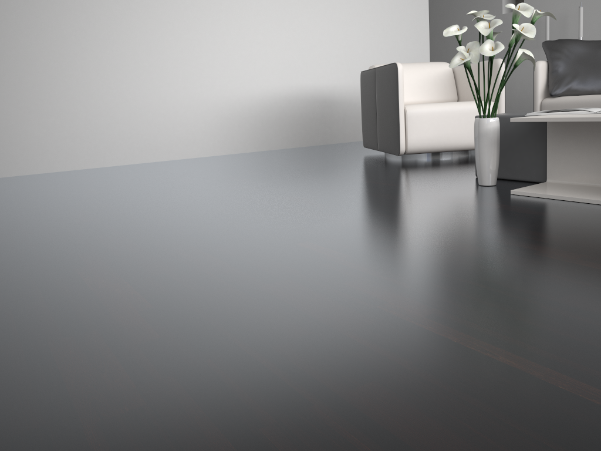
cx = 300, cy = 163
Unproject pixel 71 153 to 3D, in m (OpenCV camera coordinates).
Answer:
(-1.77, -0.08, 4.01)

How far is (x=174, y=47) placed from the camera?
4.41 m

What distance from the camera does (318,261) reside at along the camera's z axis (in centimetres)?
135

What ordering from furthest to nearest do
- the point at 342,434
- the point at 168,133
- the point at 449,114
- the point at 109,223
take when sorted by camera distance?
the point at 168,133 > the point at 449,114 > the point at 109,223 > the point at 342,434

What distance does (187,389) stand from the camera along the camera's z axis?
0.76 metres

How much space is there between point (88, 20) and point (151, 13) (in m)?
0.51

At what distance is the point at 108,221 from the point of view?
2.01m

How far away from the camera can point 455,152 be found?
3.59 meters

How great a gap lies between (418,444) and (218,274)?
76 cm

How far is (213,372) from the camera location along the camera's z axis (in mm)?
807

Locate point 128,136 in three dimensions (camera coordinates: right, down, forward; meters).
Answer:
(-1.41, -0.22, 4.24)

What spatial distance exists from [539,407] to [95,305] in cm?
87

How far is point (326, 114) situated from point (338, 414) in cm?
474

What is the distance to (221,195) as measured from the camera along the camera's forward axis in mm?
2471

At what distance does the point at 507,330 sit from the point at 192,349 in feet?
1.79

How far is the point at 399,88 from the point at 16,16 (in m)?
2.79

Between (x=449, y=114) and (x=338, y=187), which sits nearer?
(x=338, y=187)

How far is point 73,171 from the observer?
396 centimetres

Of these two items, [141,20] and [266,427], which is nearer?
[266,427]

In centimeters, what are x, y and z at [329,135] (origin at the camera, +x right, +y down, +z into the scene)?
(30, -29, 537)

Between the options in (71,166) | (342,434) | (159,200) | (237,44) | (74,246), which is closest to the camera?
(342,434)

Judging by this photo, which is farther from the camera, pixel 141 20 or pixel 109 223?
pixel 141 20

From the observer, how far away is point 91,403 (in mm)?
736
